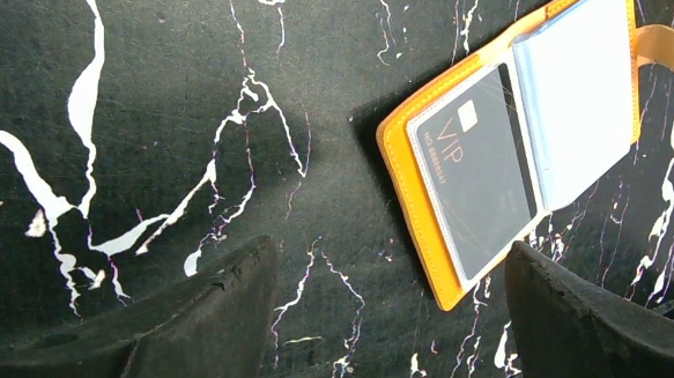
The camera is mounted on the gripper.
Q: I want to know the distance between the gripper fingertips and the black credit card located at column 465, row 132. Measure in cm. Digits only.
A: 7.2
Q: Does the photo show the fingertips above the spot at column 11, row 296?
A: yes
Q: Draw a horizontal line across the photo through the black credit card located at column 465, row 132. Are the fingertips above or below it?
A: below
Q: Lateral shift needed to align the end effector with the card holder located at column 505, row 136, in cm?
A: 5.0 right
